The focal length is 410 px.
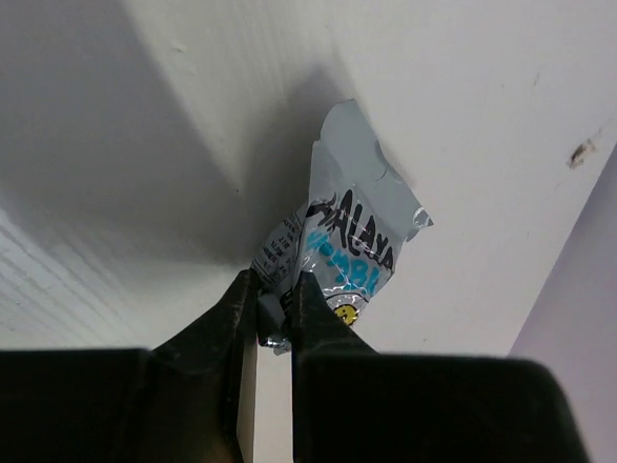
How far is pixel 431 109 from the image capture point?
16.4cm

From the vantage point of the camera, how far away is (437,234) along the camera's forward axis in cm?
23.3

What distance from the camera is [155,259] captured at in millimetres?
129

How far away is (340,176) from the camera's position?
0.454 feet

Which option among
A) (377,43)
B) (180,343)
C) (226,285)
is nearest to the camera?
(180,343)

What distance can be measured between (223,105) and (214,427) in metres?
0.082

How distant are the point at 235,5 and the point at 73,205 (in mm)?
64

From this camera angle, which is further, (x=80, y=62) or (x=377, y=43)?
(x=377, y=43)

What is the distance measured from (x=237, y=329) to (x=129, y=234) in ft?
0.166

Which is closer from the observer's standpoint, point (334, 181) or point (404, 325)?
point (334, 181)

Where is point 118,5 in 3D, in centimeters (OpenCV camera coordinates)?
(-4.0, -4.7, 8.4)

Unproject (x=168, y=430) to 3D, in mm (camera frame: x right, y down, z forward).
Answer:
(-17, 24, 49)

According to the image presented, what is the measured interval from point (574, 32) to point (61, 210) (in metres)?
0.220

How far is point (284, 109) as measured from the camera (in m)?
0.124

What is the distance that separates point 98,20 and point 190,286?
0.089 metres

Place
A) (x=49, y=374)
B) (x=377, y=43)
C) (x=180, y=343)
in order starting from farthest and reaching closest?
1. (x=377, y=43)
2. (x=180, y=343)
3. (x=49, y=374)

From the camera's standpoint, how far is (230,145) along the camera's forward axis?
120mm

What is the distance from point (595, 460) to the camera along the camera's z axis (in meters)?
0.030

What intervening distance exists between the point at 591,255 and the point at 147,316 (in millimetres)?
424

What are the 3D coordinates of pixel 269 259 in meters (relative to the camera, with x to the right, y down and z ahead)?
(-0.013, 0.009, 0.139)

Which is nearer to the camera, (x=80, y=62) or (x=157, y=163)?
(x=80, y=62)

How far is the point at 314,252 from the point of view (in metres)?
0.136

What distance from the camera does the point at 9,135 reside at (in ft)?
0.284
